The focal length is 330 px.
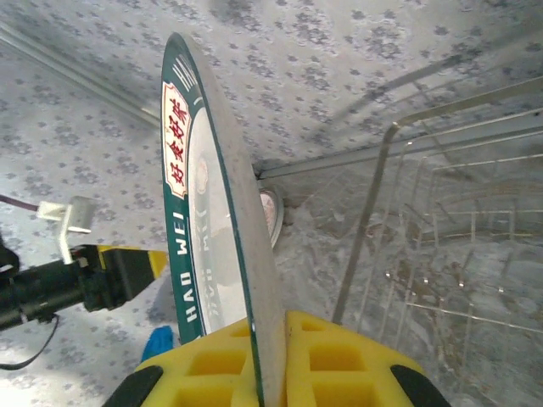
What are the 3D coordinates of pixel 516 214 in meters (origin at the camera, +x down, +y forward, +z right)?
(0.012, 0.343, 0.255)

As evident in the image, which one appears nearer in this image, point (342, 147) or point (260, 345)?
point (260, 345)

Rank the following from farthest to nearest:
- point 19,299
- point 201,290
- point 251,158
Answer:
point 251,158 > point 19,299 > point 201,290

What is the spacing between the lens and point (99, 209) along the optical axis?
709mm

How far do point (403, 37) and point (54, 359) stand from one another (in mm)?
815

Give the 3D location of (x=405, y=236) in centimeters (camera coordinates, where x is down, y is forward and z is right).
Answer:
(4.3, 43.7, 17.7)

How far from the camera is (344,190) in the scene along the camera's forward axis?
0.573m

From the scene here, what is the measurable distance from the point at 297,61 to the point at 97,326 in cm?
65.8

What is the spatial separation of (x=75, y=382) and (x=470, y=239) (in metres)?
0.769

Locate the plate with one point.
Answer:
(222, 213)

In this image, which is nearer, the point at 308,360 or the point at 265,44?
the point at 308,360

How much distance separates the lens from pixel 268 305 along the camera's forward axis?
2.43 inches

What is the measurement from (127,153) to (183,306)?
2.060 feet

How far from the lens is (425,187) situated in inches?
17.53

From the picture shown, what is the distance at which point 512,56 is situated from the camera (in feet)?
1.100

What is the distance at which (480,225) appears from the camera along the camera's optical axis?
1.205ft

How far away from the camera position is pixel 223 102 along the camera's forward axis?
72 millimetres

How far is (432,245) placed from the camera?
15.84 inches
